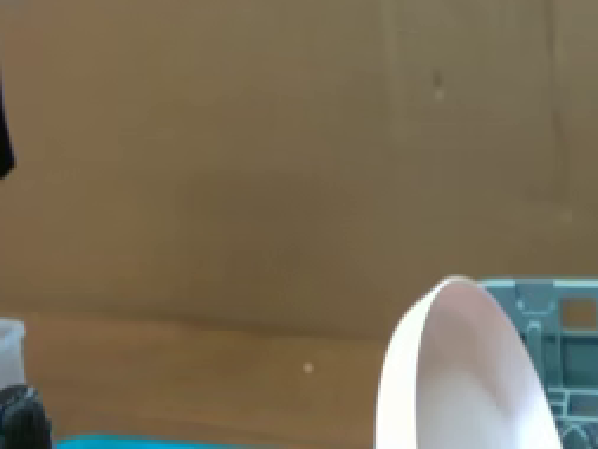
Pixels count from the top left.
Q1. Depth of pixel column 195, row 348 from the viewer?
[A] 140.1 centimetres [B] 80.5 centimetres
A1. [B]

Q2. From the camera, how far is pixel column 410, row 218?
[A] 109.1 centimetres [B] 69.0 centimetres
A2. [B]

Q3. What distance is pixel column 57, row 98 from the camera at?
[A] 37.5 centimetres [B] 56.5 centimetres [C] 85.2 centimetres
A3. [C]

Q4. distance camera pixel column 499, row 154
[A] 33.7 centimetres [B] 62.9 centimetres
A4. [B]

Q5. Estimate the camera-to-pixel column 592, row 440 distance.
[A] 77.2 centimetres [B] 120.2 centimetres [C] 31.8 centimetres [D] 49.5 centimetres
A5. [D]

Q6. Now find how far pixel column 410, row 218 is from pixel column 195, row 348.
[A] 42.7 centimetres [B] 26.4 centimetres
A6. [B]

